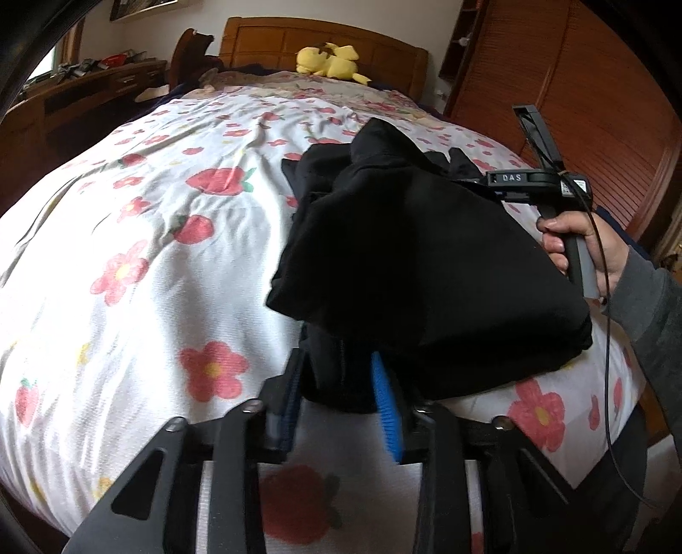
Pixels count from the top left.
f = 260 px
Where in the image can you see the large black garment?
[426, 263]

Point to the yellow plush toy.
[328, 62]

